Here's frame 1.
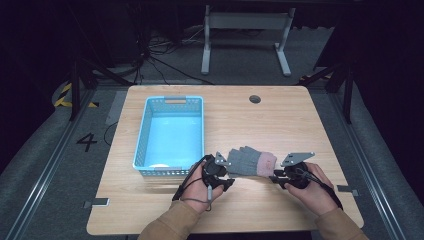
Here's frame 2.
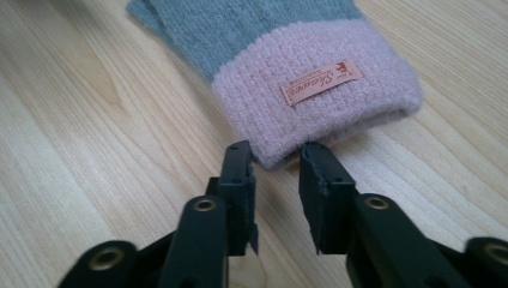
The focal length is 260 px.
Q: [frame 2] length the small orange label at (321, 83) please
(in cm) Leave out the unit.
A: 3.2
